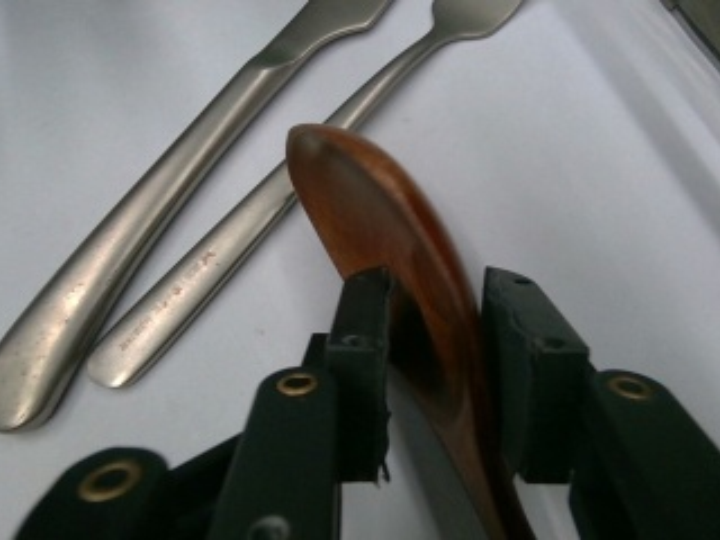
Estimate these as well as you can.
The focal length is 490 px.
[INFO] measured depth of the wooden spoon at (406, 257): 8.1cm.
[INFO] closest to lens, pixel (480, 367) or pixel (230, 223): Pixel (480, 367).
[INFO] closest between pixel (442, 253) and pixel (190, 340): Pixel (442, 253).
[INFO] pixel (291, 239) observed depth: 12.4cm.
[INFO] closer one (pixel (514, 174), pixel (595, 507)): Pixel (595, 507).
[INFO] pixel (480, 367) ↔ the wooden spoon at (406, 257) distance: 2.1cm.
